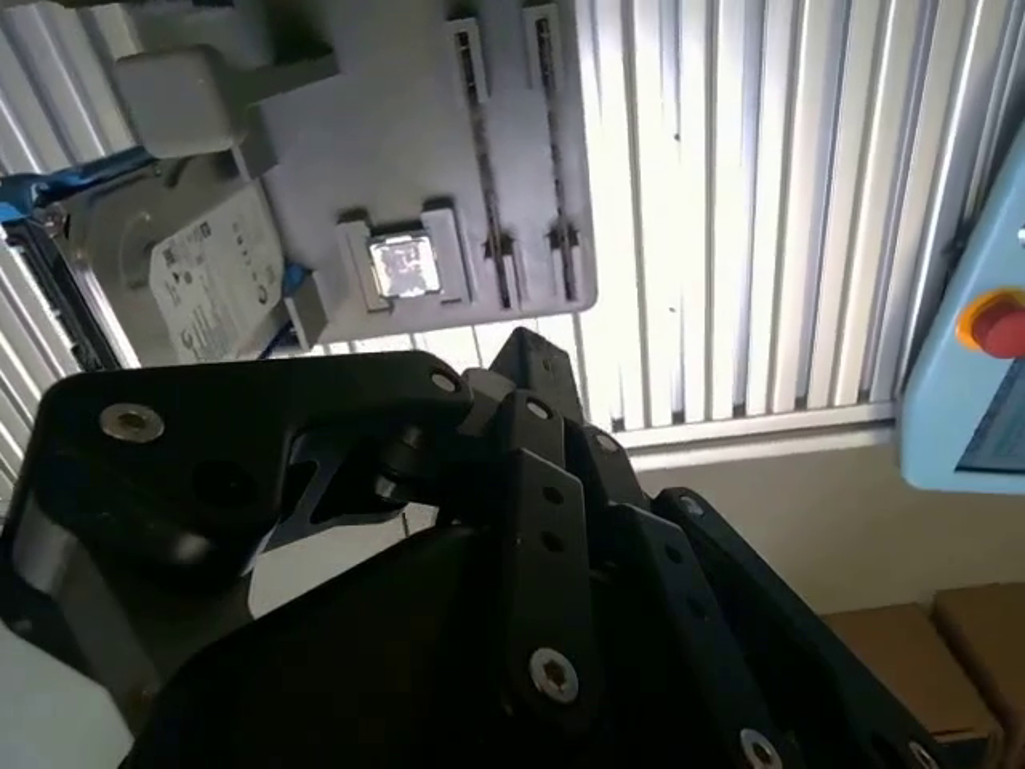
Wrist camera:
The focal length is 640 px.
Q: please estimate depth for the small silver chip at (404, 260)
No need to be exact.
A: ~14 inches.
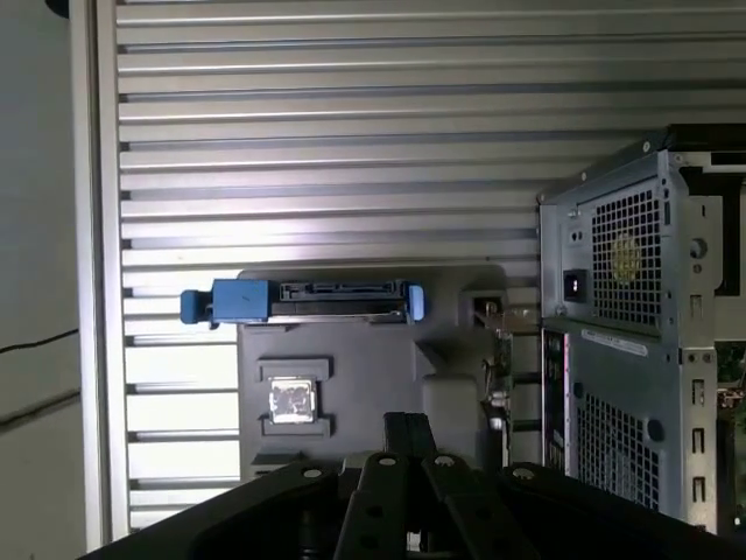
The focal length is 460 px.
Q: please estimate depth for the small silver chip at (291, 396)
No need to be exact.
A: ~14 inches.
